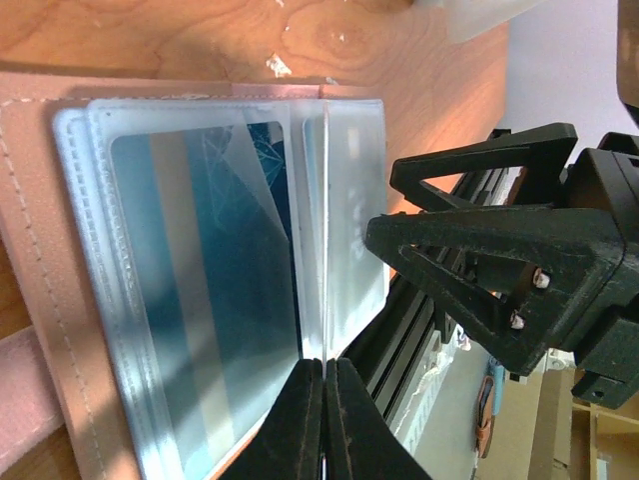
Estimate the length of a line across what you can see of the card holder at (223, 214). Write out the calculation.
Real size ≈ 9.8 cm
Opposite edges: (218, 101), (227, 460)
Size in pixels = √((227 - 218)² + (460 - 101)²) = 359 px
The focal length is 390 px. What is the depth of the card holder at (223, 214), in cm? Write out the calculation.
Depth = focal length × real size / size in pixels = 390 × 9.8 / 359 = 10.6 cm
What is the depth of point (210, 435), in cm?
10.4
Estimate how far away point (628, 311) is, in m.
0.12
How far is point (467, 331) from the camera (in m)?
0.15
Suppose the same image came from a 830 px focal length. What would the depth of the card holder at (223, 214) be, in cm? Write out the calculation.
Depth = focal length × real size / size in pixels = 830 × 9.8 / 359 = 22.7 cm
